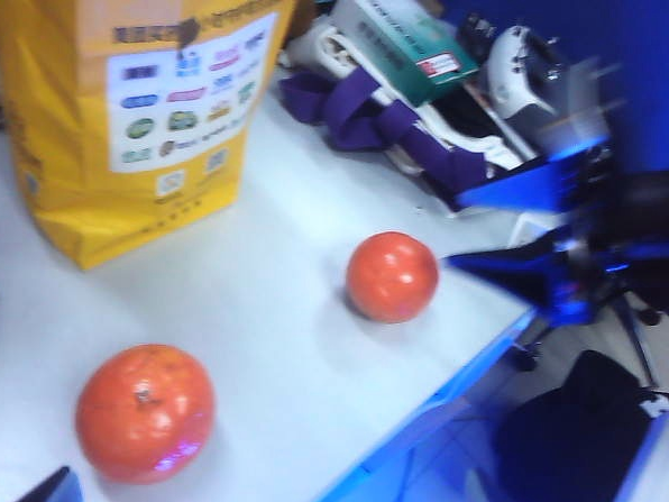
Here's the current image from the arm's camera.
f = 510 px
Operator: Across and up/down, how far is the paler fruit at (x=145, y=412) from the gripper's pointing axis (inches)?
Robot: Left: 3.3 inches, then down: 4.6 inches.
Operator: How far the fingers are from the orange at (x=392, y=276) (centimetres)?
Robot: About 31.1 centimetres.
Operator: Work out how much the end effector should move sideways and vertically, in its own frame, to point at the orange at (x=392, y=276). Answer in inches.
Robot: Right: 2.5 inches, then down: 4.6 inches.
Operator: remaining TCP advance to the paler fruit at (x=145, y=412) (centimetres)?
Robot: About 13.5 centimetres.
